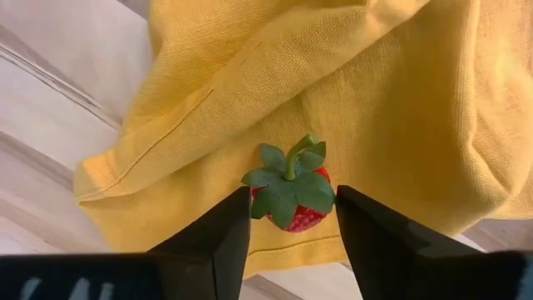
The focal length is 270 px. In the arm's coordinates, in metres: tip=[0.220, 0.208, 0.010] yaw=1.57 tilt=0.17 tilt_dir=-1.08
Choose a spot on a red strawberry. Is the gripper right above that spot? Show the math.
Red strawberry: pixel (293, 200)
Going straight down, the gripper lands at: (297, 196)
Error right in the image ~ -0.002 m
Error up in the image ~ -0.001 m
Image right, in the arm's axes = (cos(yaw), sin(yaw)) = (cos(1.57), sin(1.57)) = (0.001, 1.000)
Image up, in the arm's axes = (-sin(yaw), cos(yaw)) = (-1.000, 0.001)
Move = error right * image right + error up * image up = -0.002 * (0.001, 1.000) + (-0.001) * (-1.000, 0.001) = (0.001, -0.002) m
New position = tip + move = (0.220, 0.208) + (0.001, -0.002) = (0.221, 0.206) m
Length of the move = sqrt(0.001**2 + (-0.002)**2) = 0.002 m
Lined up (within 0.02 m)? 0.002 < 0.02, so yes
